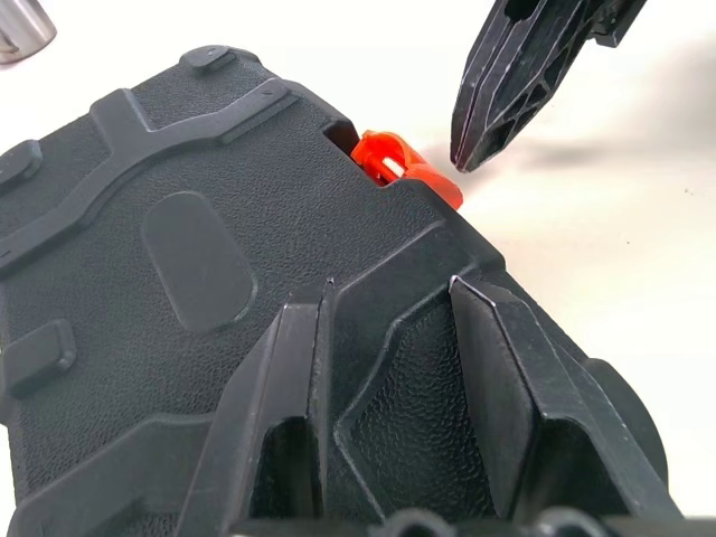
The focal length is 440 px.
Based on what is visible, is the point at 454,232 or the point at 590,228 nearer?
the point at 454,232

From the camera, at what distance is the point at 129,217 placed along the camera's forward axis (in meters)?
0.146

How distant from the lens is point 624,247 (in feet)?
0.530

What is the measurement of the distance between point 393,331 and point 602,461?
0.163 ft

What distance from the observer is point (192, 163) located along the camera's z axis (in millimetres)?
155

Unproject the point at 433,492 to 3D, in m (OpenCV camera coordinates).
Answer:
(0.014, 0.042, 0.083)

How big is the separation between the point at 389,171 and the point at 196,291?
2.52 inches

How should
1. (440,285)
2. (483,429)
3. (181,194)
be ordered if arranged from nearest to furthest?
(483,429) < (440,285) < (181,194)

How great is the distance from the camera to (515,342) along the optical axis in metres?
0.069

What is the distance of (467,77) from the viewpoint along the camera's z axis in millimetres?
165

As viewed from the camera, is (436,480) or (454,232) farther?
(454,232)

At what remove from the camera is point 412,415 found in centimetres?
9.0

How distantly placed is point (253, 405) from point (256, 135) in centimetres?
11.1

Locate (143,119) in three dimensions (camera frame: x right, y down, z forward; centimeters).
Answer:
(-8.4, -6.0, 17.4)

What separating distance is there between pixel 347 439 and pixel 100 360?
72 mm

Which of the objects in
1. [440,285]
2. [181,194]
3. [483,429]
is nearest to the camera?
[483,429]

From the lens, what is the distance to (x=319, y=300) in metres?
0.085

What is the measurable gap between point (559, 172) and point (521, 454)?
15.3 centimetres

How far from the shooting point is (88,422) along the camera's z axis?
0.352 ft

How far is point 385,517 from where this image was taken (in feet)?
0.266

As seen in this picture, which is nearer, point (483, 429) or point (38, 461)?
point (483, 429)

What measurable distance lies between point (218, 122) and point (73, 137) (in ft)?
0.233

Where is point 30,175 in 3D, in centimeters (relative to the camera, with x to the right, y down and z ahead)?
(-12.8, -3.8, 17.2)
